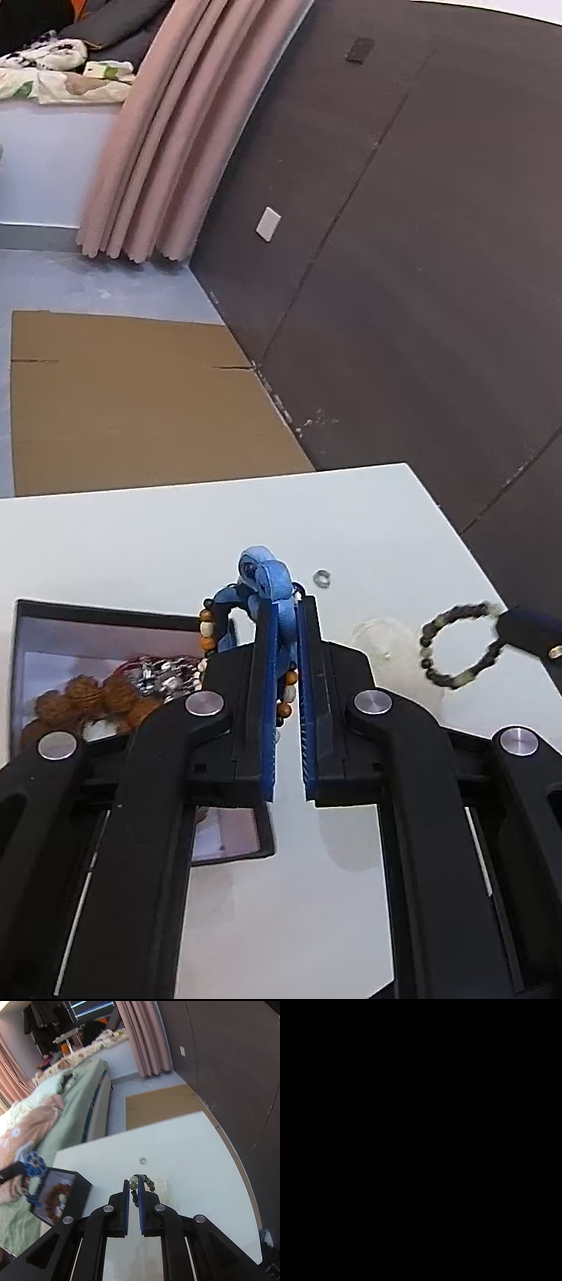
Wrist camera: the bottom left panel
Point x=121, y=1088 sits 157cm from the camera.
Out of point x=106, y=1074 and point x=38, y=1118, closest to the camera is point x=38, y=1118.
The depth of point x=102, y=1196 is 24cm.
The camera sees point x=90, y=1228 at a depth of 6cm.
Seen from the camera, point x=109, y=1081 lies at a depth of 144cm.
